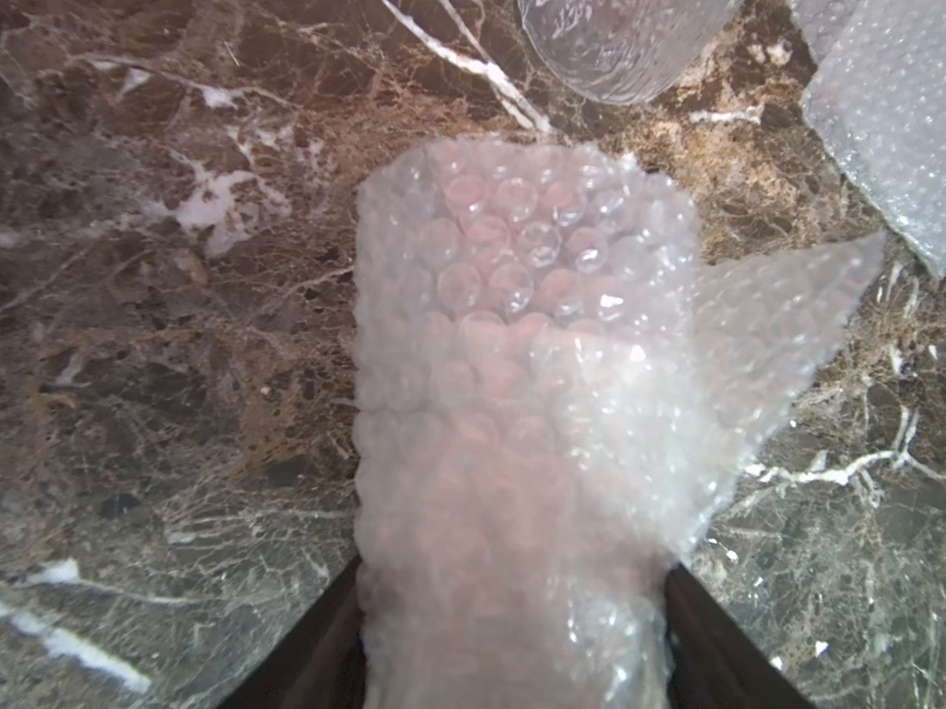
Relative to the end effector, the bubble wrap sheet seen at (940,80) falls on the right.
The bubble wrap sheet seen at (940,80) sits 0.217 metres from the camera.
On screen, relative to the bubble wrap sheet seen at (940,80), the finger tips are lower.
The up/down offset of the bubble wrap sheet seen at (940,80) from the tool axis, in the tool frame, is 0.110 metres up.
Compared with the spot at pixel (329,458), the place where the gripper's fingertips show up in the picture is lower.
